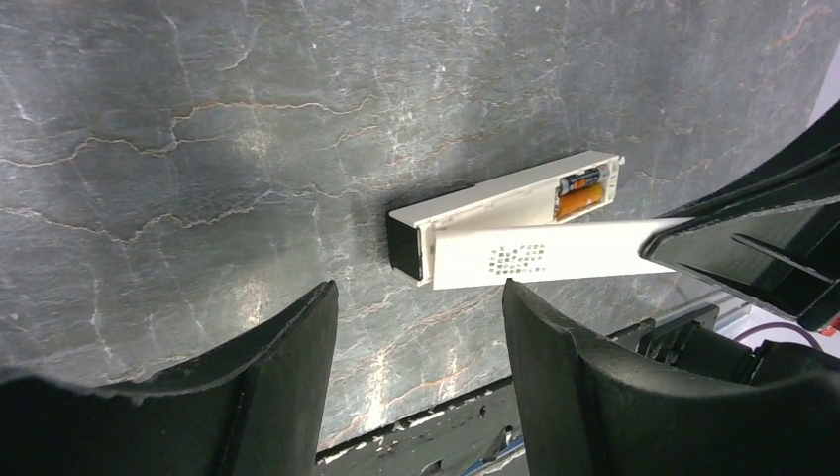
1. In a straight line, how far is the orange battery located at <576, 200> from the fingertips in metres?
around 0.125 m
